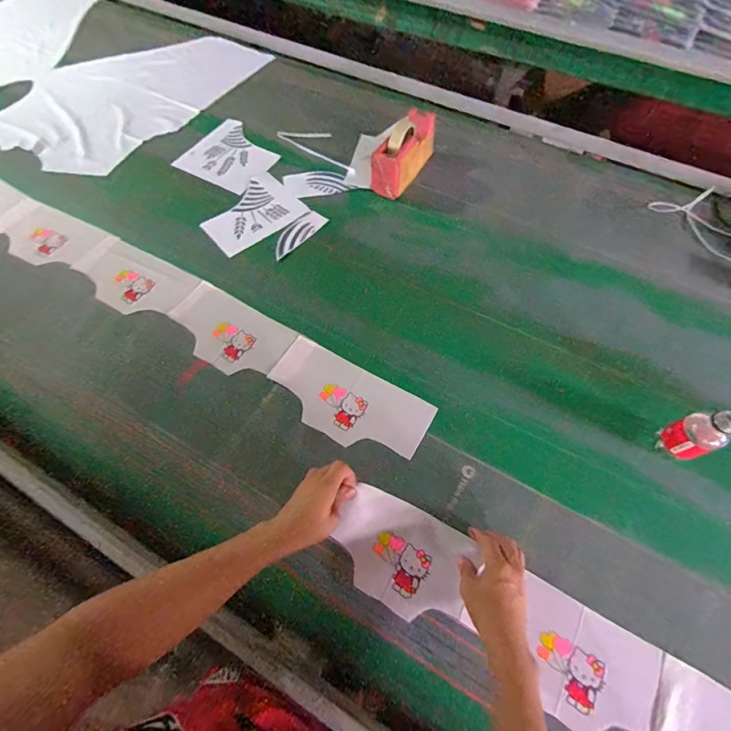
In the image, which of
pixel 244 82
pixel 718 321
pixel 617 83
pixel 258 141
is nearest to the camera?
pixel 718 321

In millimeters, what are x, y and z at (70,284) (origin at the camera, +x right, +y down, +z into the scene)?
(-613, -169, 818)

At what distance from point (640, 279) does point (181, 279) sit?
92.1 cm

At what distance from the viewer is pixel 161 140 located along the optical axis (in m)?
1.068

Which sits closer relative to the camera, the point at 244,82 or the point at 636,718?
the point at 636,718

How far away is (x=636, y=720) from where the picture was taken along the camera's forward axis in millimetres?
484

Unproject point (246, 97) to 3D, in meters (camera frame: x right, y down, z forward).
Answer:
(-0.332, -0.745, 1.091)

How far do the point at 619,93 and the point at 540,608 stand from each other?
1.703 metres

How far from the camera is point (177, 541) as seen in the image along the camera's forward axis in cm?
58.8

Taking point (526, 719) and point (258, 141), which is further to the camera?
point (258, 141)

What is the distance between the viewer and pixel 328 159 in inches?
38.48

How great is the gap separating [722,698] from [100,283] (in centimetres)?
120.2

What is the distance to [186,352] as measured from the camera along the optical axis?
2.377 feet

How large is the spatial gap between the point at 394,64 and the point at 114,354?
1.498 metres

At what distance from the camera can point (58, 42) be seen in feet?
4.422

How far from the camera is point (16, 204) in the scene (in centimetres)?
93.3

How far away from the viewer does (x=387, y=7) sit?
1384 mm

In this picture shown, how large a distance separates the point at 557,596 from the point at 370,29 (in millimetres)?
1815

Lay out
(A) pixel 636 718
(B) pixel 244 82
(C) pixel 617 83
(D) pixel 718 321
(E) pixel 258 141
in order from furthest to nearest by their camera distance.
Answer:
(C) pixel 617 83 → (B) pixel 244 82 → (E) pixel 258 141 → (D) pixel 718 321 → (A) pixel 636 718

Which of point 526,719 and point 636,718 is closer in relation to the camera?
point 526,719

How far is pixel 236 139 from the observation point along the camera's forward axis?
100.4 cm

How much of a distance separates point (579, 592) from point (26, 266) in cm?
118.9

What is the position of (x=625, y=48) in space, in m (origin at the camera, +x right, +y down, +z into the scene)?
(0.818, -0.999, 1.237)
